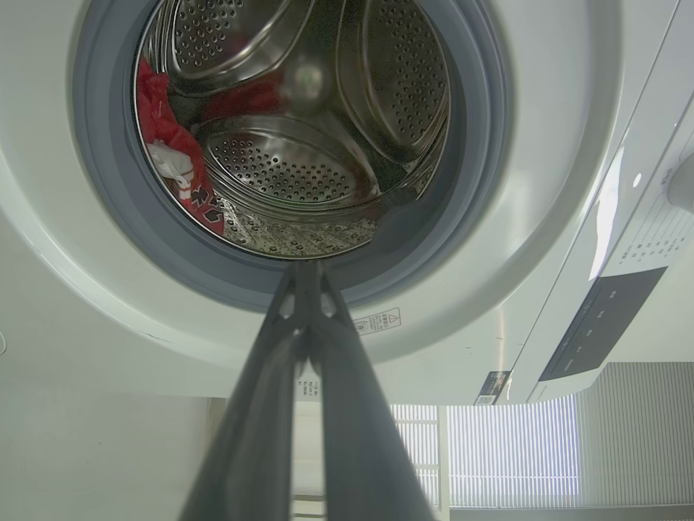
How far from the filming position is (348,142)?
0.662 meters

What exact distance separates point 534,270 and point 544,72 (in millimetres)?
164

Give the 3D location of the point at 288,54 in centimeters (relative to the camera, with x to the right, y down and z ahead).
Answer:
(-9.6, -33.5, 56.4)

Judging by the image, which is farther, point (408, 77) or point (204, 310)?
point (408, 77)

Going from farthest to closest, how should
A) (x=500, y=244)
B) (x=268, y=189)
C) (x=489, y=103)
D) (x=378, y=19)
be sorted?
(x=268, y=189), (x=378, y=19), (x=500, y=244), (x=489, y=103)

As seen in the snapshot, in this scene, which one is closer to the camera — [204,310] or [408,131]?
[204,310]

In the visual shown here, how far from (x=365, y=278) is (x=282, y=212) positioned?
42.3 centimetres

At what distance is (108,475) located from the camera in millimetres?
804

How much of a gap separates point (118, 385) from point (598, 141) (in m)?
0.551

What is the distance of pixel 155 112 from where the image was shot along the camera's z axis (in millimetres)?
458

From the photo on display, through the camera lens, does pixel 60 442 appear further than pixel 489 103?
Yes

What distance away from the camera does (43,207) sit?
0.300 m

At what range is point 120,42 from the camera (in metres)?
0.235

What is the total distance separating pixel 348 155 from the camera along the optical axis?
0.681 meters

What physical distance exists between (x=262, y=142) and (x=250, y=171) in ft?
0.229

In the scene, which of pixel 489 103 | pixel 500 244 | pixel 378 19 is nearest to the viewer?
pixel 489 103

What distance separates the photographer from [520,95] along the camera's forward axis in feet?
0.878

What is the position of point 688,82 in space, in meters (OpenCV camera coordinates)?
(0.238, -0.125, 0.255)

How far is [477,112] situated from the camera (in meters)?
0.271

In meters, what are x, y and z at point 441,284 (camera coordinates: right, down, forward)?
(0.092, 0.024, 0.366)

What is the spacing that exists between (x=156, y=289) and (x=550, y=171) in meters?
0.385

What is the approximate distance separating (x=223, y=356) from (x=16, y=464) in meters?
0.485

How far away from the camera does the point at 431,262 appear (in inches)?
13.76
